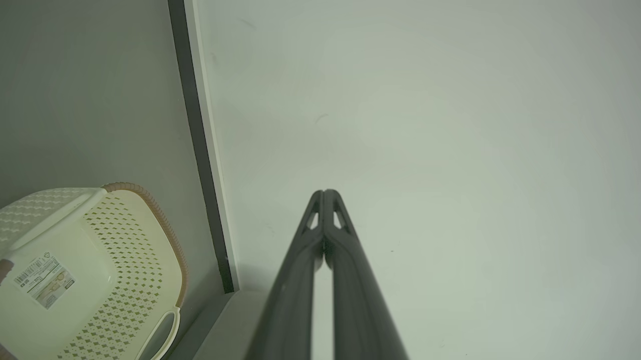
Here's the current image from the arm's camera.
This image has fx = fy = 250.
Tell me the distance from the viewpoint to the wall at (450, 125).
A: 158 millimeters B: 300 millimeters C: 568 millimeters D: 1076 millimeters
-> B
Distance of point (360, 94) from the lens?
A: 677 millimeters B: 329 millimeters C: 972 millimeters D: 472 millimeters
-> B
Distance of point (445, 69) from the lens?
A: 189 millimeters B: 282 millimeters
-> B
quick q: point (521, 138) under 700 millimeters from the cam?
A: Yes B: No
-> A
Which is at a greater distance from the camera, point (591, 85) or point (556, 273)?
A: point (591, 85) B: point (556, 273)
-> B
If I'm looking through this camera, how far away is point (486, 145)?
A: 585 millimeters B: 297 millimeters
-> B
